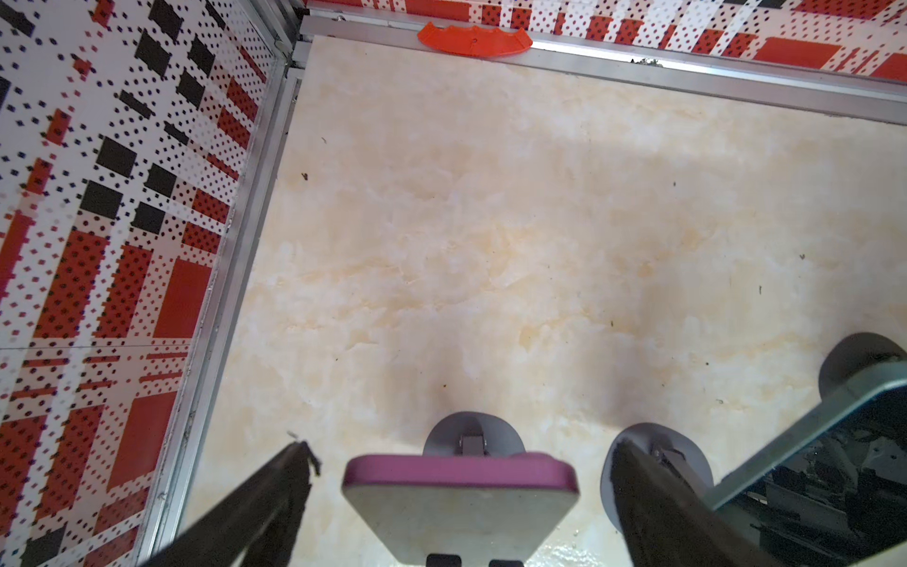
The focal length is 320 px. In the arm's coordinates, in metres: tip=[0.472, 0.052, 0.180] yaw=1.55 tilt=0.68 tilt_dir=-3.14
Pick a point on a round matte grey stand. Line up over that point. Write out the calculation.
Round matte grey stand: at (467, 432)
Where the gripper would land: (457, 464)
Offset right in the image ≈ 0.006 m
Offset up in the image ≈ -0.027 m, after correcting for the viewing angle (in raw pixels, the point is above the landing spot)
Image right, in the arm's axes = (cos(yaw), sin(yaw)) = (cos(1.55), sin(1.55)) = (0.021, 1.000)
Image up, in the arm's axes = (-sin(yaw), cos(yaw)) = (-1.000, 0.021)
Move = offset right × image right + offset up × image up = 0.006 × (0.021, 1.000) + (-0.027) × (-1.000, 0.021) = (0.027, 0.005) m
Target = tip + move = (0.472, 0.052) + (0.027, 0.005) = (0.499, 0.057) m
Length of the move = √(0.027² + 0.005²) = 0.027 m
Lined up before moving (within 0.02 m)? 0.027 ≥ 0.02, so no
